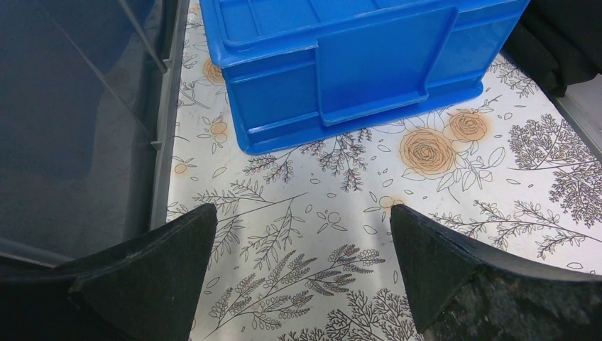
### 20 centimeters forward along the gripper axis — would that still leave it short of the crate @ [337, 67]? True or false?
False.

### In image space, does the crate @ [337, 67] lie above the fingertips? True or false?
True.

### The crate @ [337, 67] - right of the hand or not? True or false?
True.

